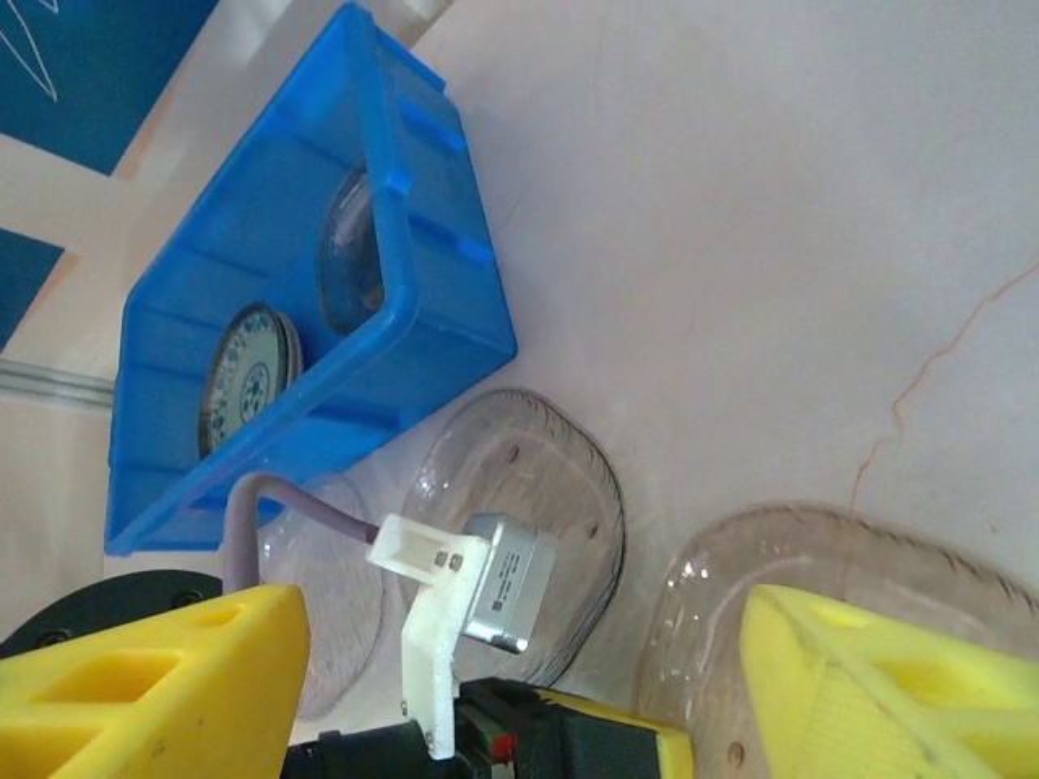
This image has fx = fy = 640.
the bright blue plastic bin at (359, 101) width across: 38 centimetres
